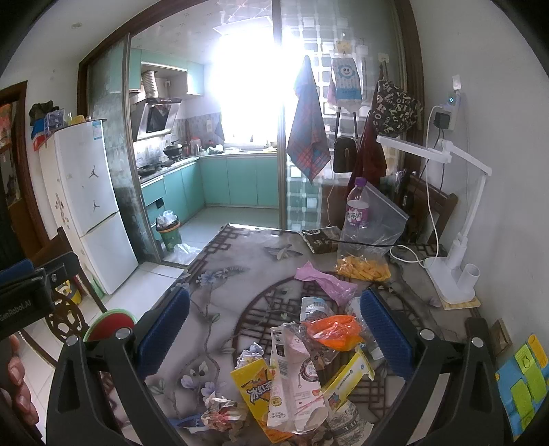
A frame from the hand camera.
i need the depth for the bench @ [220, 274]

23.0 in

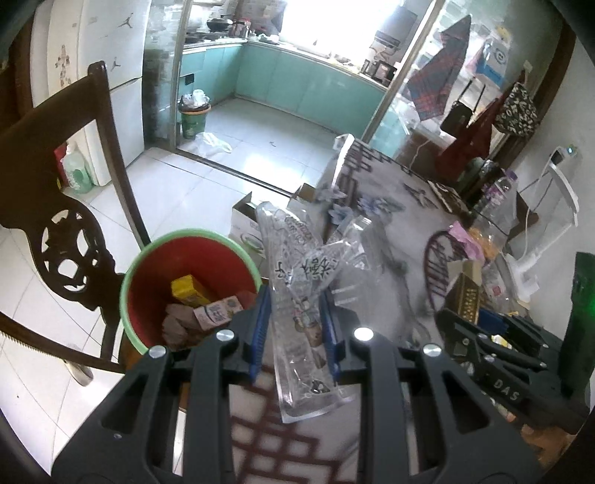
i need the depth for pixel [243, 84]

89.5 in

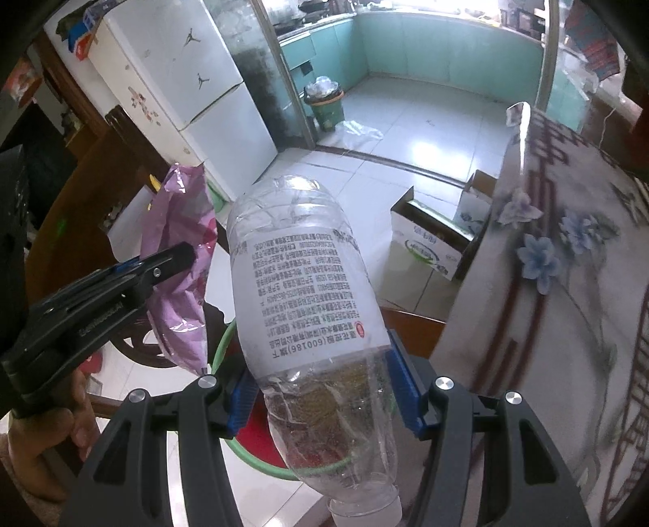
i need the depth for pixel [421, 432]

2.4 in

